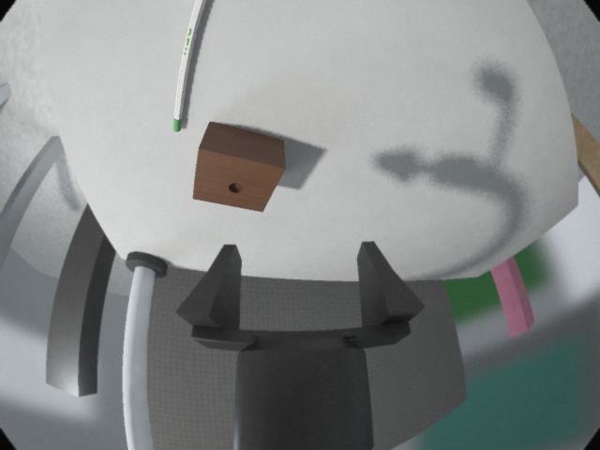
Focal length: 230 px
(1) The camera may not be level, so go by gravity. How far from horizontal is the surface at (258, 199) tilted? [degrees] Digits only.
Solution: 0
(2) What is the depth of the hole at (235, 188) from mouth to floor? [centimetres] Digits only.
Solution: 0.5
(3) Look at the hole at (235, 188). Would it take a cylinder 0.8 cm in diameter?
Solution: Yes
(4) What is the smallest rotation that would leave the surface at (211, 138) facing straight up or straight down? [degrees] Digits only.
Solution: 90
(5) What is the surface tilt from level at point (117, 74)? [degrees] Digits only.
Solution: 0
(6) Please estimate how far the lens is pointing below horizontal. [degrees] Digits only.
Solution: 33
